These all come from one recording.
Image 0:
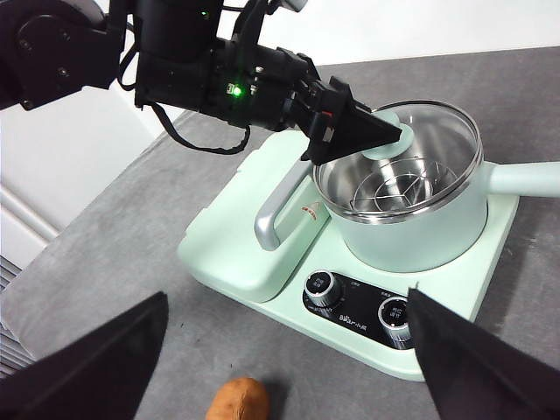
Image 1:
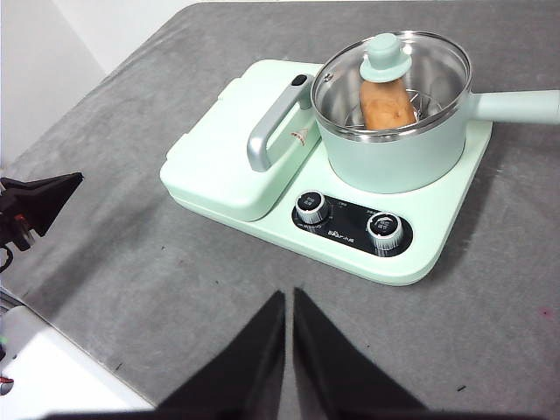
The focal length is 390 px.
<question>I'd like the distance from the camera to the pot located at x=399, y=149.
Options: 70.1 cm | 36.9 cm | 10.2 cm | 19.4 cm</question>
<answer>36.9 cm</answer>
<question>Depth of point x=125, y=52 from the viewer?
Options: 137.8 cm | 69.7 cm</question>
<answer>137.8 cm</answer>
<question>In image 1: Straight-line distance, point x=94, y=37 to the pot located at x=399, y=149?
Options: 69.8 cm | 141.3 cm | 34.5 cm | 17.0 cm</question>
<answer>141.3 cm</answer>
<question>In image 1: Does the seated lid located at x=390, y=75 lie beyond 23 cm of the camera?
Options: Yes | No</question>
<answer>Yes</answer>
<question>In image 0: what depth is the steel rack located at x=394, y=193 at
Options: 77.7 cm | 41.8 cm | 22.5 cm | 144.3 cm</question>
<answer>41.8 cm</answer>
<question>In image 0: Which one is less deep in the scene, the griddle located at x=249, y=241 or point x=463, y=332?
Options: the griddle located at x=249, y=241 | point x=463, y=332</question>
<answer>point x=463, y=332</answer>
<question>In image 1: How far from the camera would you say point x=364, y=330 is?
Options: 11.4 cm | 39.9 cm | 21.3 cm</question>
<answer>39.9 cm</answer>
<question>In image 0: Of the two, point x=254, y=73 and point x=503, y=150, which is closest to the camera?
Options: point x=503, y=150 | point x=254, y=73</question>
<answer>point x=254, y=73</answer>
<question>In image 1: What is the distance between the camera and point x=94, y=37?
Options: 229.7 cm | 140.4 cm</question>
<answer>140.4 cm</answer>
